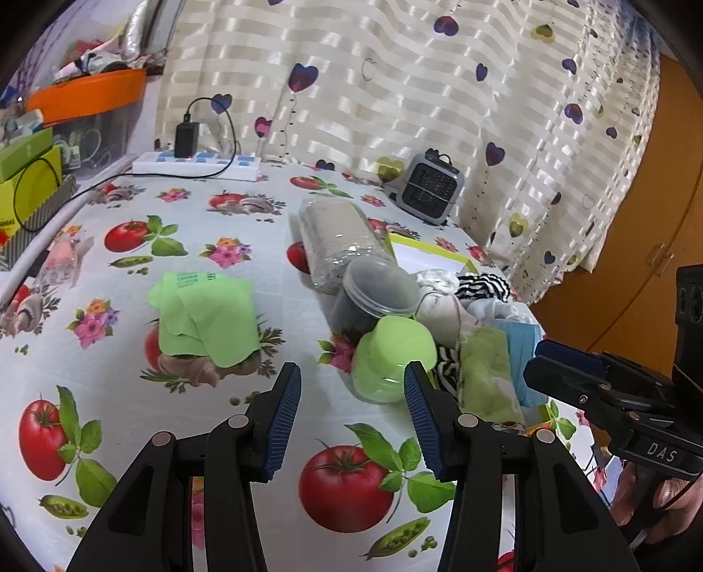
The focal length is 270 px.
Let me know the depth of the point at (x=338, y=374).
22.1cm.
What's the range from the camera to the point at (x=321, y=377)?
21.4cm.
Which has more distance from the camera: the point at (x=338, y=171) or the point at (x=522, y=355)?
The point at (x=338, y=171).
Which is more close to camera, the point at (x=365, y=502) or the point at (x=198, y=203)?
The point at (x=365, y=502).
